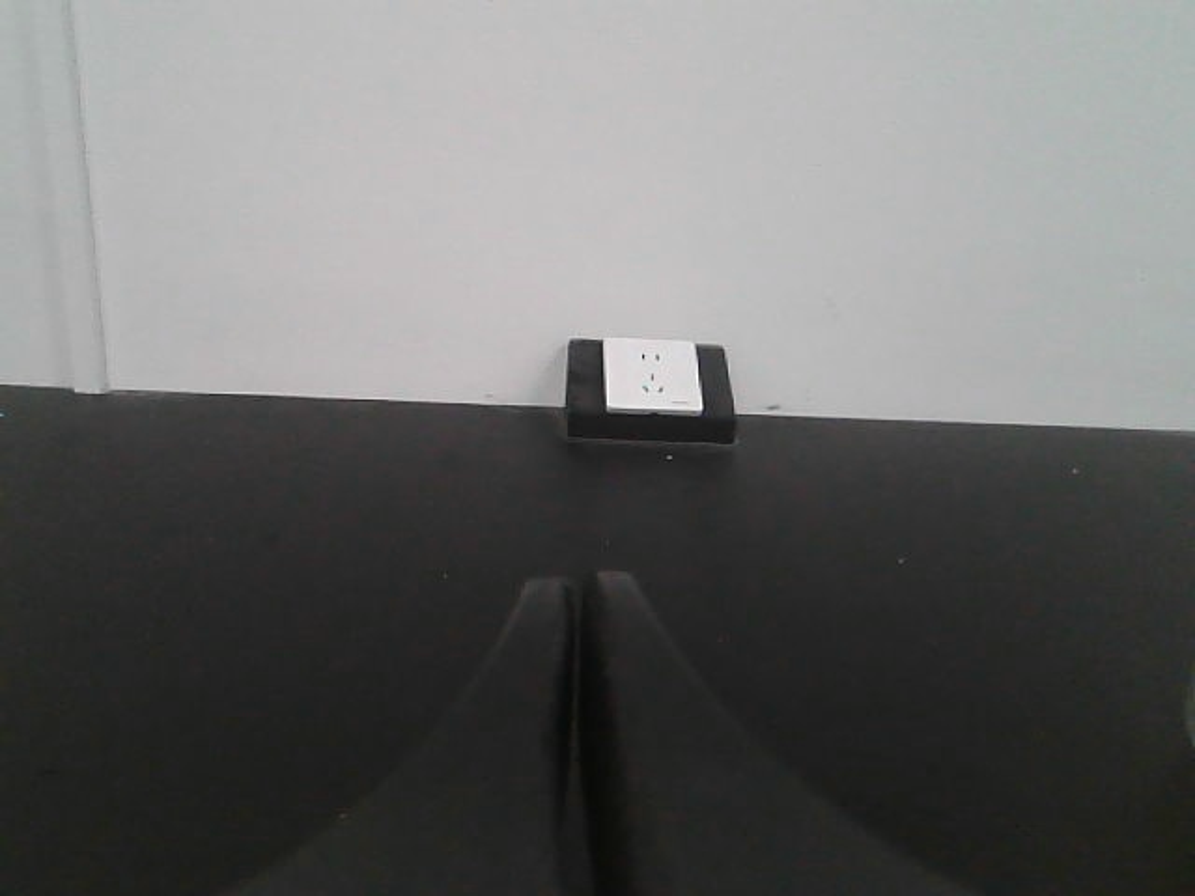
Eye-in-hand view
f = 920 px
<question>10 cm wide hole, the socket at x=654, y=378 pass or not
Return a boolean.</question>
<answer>true</answer>
